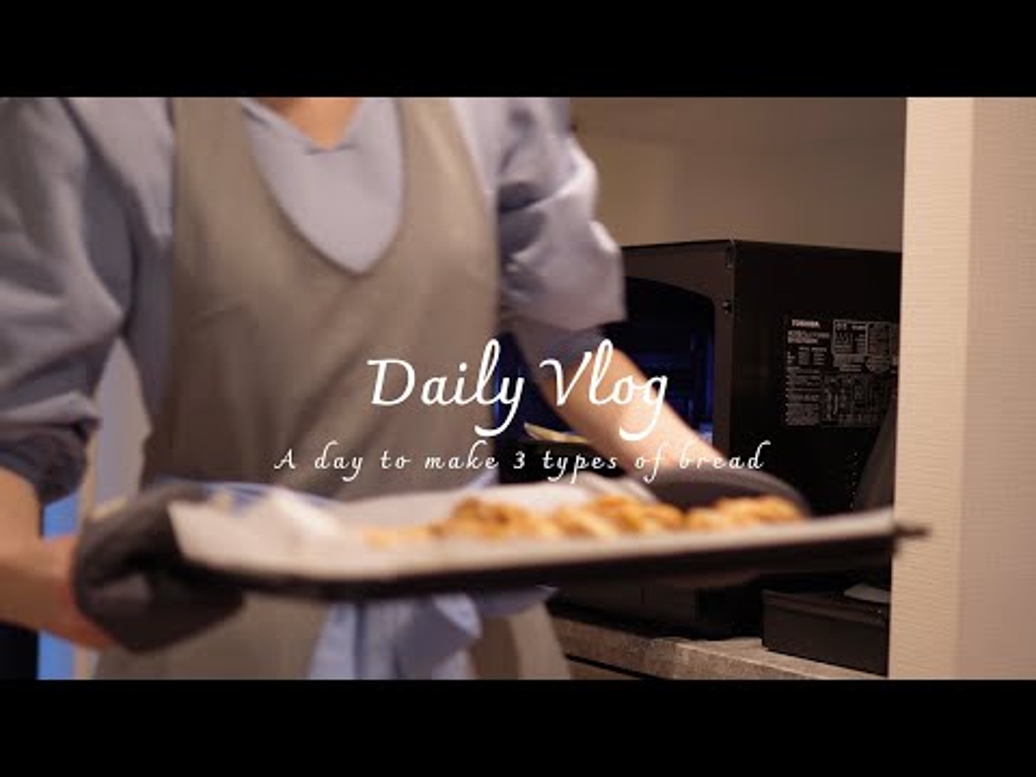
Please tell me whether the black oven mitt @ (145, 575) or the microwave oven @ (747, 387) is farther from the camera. microwave oven
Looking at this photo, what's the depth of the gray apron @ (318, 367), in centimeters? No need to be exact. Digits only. 132
